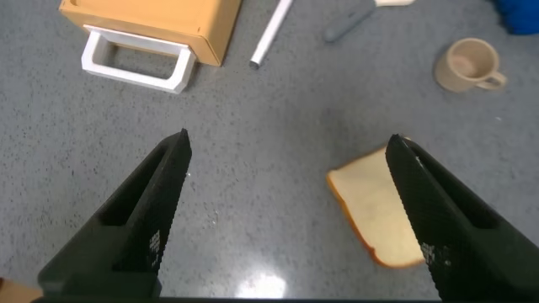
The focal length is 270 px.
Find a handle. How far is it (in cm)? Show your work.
Position in the image: (104, 36)
Edges: (84, 49), (191, 71)
Size in pixels = √((191 - 84)² + (71 - 49)²) = 109 px
Actual size ≈ 14.9 cm
Depth = focal length · actual size / size in pixels = 270 · 14.9 / 109 = 36.9 cm
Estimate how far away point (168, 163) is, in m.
0.099
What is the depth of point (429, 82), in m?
0.355
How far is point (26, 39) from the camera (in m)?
0.422
